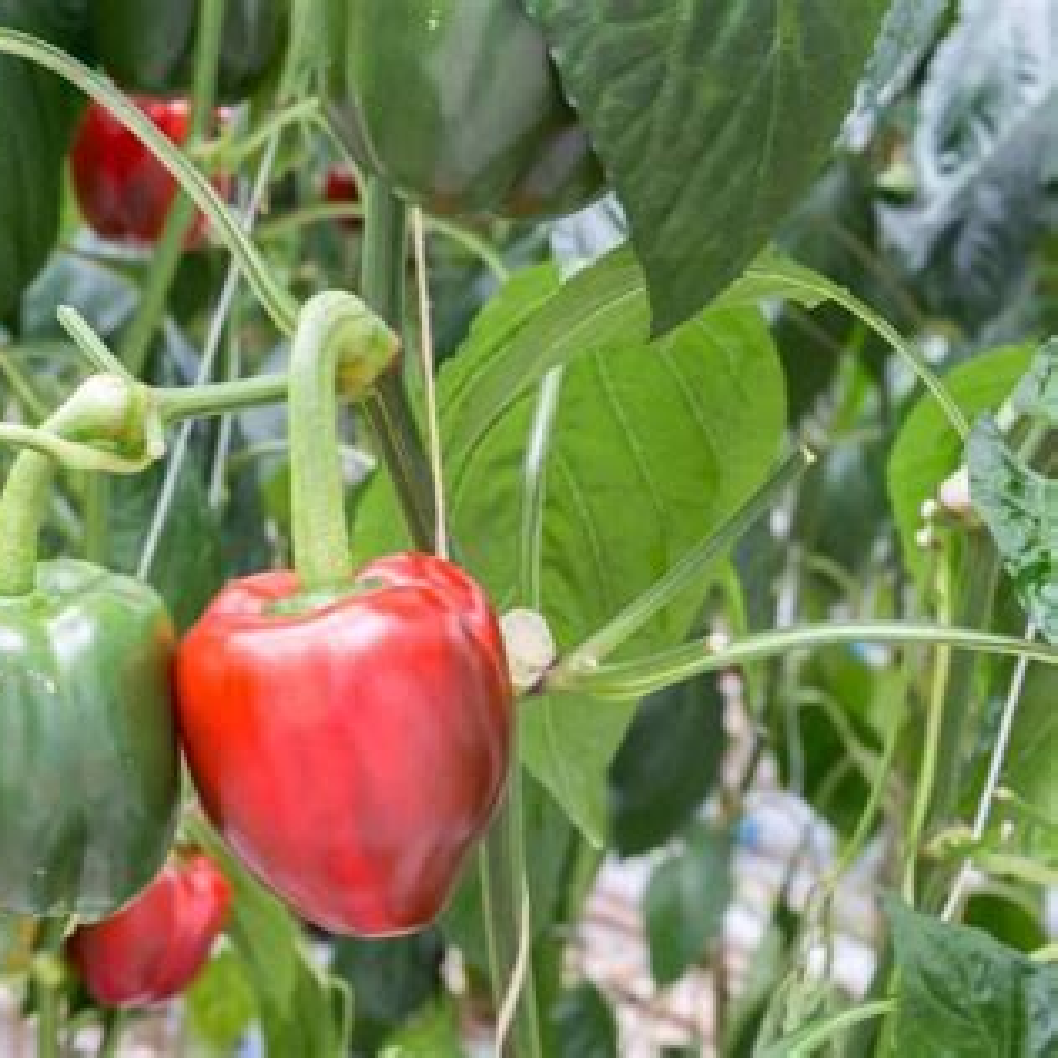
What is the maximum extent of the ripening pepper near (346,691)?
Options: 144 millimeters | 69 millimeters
144 millimeters
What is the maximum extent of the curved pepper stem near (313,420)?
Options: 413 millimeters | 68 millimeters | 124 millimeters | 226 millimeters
68 millimeters
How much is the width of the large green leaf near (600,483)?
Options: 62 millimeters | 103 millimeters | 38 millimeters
103 millimeters
